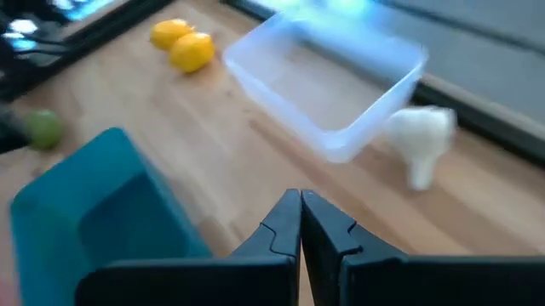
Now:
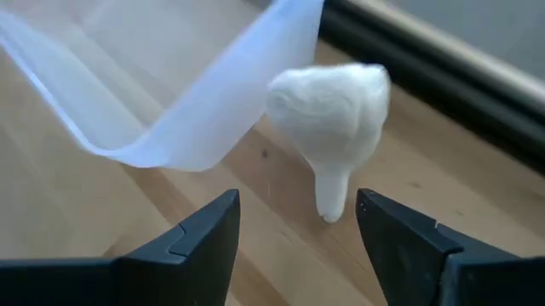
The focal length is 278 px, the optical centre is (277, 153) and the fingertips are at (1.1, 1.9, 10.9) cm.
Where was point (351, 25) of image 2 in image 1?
[424, 90]
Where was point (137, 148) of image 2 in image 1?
[339, 134]
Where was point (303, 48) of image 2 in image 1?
[402, 100]
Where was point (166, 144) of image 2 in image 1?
[349, 136]
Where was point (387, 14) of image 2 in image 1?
[453, 90]
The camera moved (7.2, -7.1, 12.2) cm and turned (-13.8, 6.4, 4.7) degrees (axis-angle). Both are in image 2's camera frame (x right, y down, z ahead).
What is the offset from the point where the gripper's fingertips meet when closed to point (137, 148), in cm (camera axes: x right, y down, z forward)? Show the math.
Same point in image 1: (339, 134)
Lens distortion: small
Corrected for the turn = (339, 134) rotated by (13.8, -6.4, -4.7) degrees = (305, 61)
Shift in x = 305 - 137 = 168 px
Pixels from centre = 305 - 277 = 28 px
Depth = (focal length * move right - pixels from centre * move ahead) / shift = (278 * 7.2 - 28 * 12.2) / 168 = (2001.6 - 341.6) / 168 = 1660 / 168 = 9.9 cm
Right of the camera = (x - centre x) * depth / focal length = (137 - 277) * 9.9 / 278 = -5.0 cm
Down from the camera = (y - centre y) * depth / focal length = (148 - 153) * 9.9 / 278 = -0.2 cm
From the fingertips = (right, down, depth) - fingertips = (-5.0, -0.2, 9.9) - (1.1, 1.9, 10.9) = (-6.1, -2.1, -1.0) cm
Would the fingertips close on that exact spot? no
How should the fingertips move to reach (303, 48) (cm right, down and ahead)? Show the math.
Same point in image 1: (402, 100)
Lens distortion: small
Corrected for the turn = (402, 100) rotated by (13.8, -6.4, -4.7) degrees = (367, 20)
Shift in x = 367 - 303 = 64 px
Pixels from centre = 367 - 277 = 90 px
Depth = (focal length * move right - pixels from centre * move ahead) / shift = (278 * 7.2 - 90 * 12.2) / 64 = (2001.6 - 1098) / 64 = 903.6 / 64 = 14.1 cm
Right of the camera = (x - centre x) * depth / focal length = (303 - 277) * 14.1 / 278 = 1.3 cm
Down from the camera = (y - centre y) * depth / focal length = (48 - 153) * 14.1 / 278 = -5.3 cm
From the fingertips = (right, down, depth) - fingertips = (1.3, -5.3, 14.1) - (1.1, 1.9, 10.9) = (0.2, -7.2, 3.2) cm
Would the fingertips close on that exact spot? no
